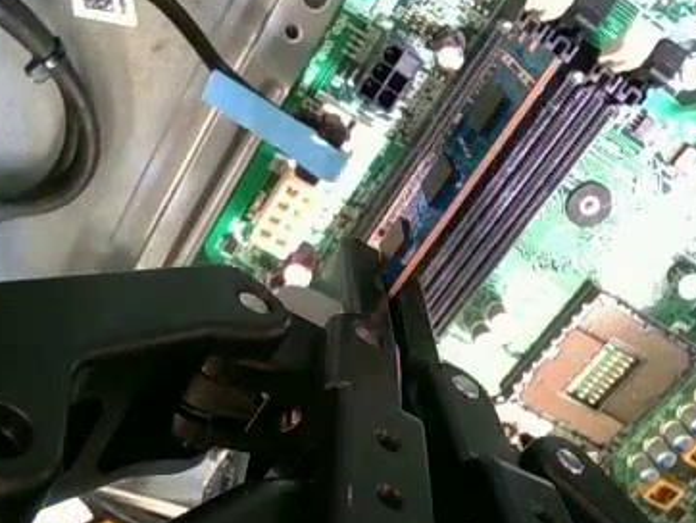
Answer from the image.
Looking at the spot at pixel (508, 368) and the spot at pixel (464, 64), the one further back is the spot at pixel (508, 368).
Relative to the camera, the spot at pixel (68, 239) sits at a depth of 213 mm.
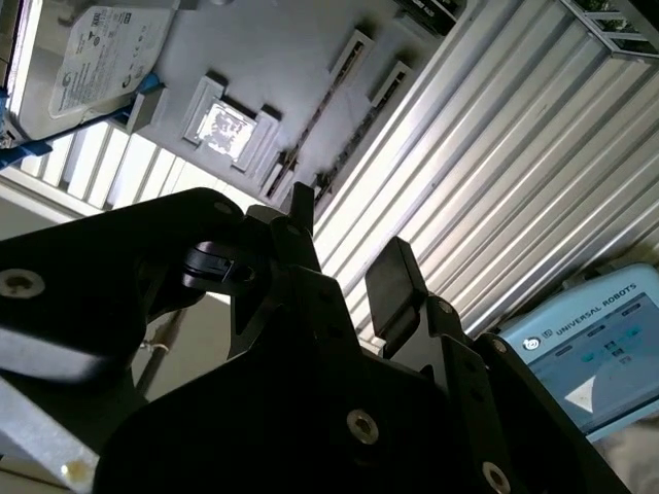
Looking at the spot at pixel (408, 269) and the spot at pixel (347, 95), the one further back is the spot at pixel (347, 95).
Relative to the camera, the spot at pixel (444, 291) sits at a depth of 413 mm.
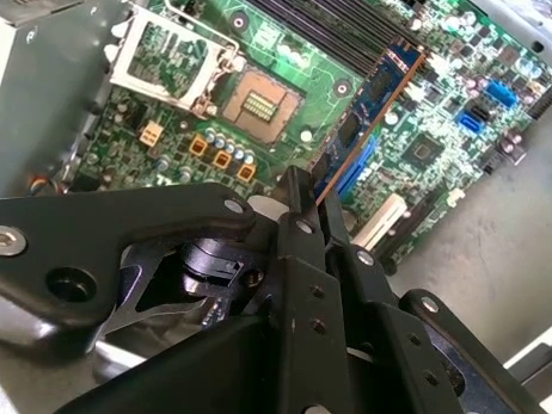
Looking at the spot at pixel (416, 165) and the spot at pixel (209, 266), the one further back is the spot at pixel (416, 165).
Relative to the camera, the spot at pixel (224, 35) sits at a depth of 285 mm.
